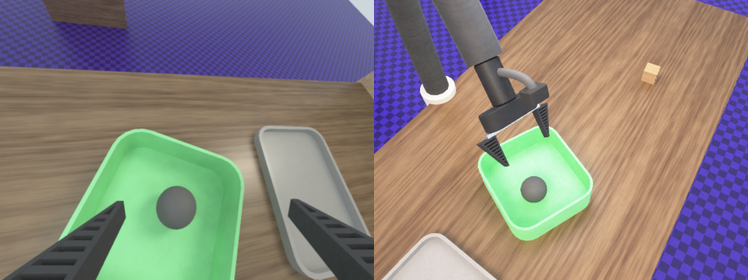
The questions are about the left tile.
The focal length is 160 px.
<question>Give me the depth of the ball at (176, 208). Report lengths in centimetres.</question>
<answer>Roughly 19.8 centimetres.</answer>
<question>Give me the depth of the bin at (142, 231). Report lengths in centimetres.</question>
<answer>Roughly 22.8 centimetres.</answer>
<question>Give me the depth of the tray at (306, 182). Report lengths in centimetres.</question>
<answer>Roughly 32.2 centimetres.</answer>
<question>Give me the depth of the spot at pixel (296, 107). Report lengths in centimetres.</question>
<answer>Roughly 41.3 centimetres.</answer>
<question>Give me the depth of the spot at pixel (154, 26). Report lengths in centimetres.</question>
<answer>Roughly 171.0 centimetres.</answer>
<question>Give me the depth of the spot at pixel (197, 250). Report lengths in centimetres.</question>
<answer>Roughly 23.2 centimetres.</answer>
